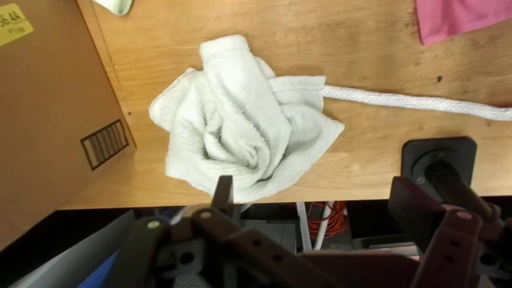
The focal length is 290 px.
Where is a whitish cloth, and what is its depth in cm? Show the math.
Location: (244, 116)
Edge pixels: (183, 73), (303, 174)
Apparent size = sqrt((303 - 183)^2 + (174 - 73)^2) = 157 px
Real size: about 18.7 cm
Depth = focal length * real size / apparent size = 290 * 18.7 / 157 = 34.5 cm
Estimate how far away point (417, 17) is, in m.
0.29
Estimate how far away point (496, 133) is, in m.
0.33
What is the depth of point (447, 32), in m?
0.29
